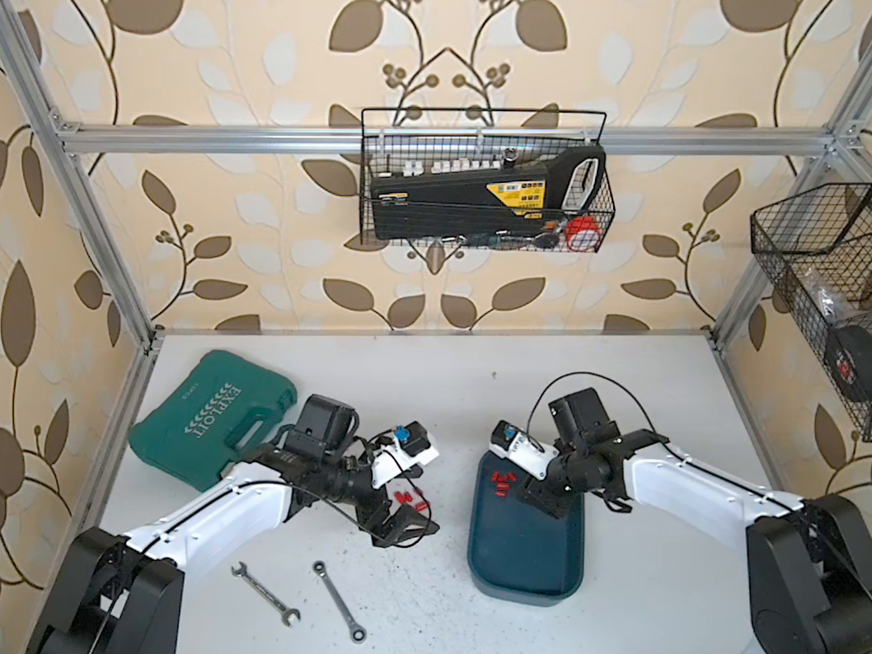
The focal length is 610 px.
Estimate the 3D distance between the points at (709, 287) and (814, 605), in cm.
84.5
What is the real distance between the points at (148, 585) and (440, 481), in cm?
62.9
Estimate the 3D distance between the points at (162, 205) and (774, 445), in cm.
117.6
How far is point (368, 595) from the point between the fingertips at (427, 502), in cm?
18.2
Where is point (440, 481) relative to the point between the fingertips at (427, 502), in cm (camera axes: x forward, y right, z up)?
19.1, 3.2, 0.0
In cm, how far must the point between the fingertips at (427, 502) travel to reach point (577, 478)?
20.0
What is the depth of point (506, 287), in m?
1.177
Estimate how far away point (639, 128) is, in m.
0.924
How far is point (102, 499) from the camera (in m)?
1.013
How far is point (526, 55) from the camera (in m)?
0.854
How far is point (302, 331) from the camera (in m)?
1.266
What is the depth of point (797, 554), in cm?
47.5
